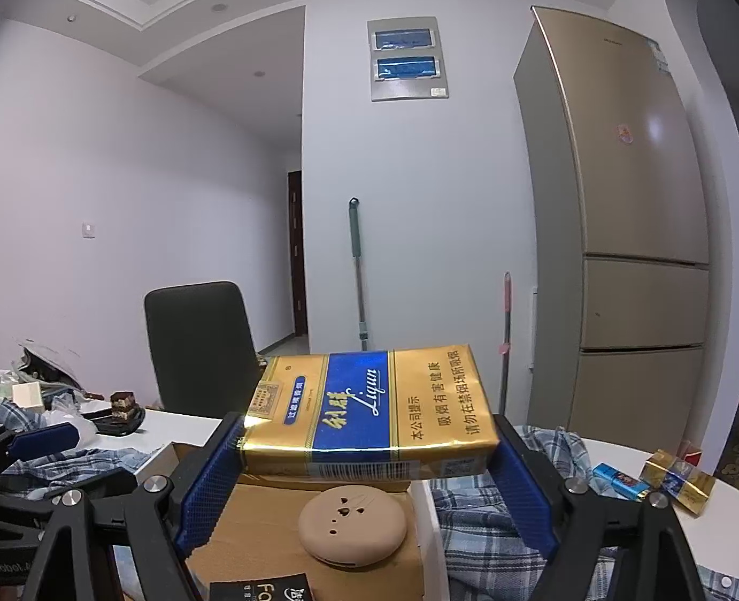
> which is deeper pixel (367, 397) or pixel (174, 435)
Pixel (174, 435)
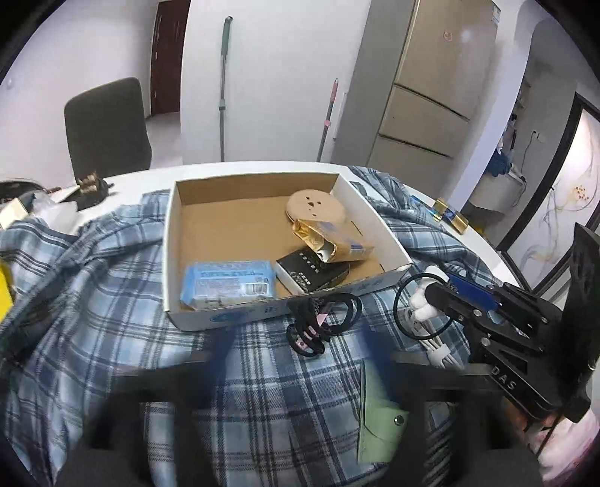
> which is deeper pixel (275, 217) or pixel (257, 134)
Pixel (257, 134)
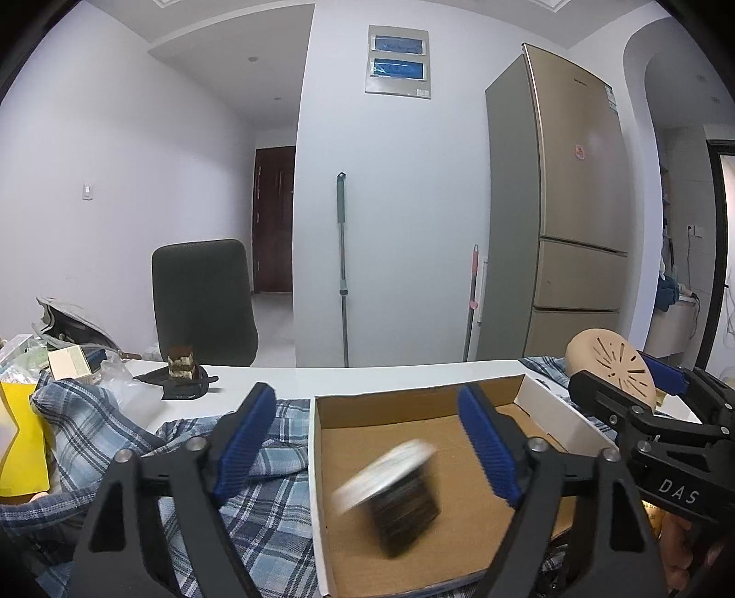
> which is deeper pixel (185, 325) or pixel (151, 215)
Pixel (151, 215)
